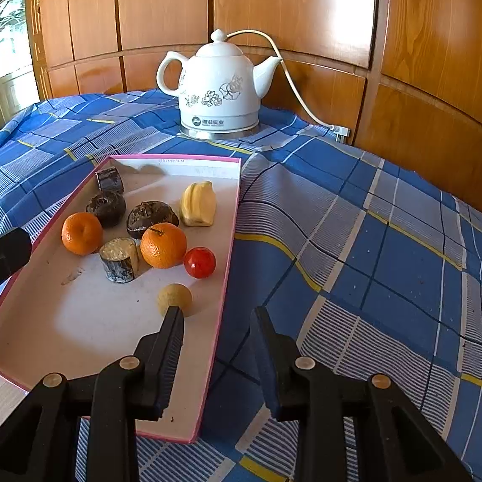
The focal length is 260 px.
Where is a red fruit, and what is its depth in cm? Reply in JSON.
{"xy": [200, 262], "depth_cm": 20.5}
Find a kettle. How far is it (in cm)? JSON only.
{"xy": [218, 84], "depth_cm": 36.1}
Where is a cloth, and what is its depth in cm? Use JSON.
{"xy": [370, 245], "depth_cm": 25.7}
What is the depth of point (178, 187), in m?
0.315
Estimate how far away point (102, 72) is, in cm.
76.8
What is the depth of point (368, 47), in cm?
31.6
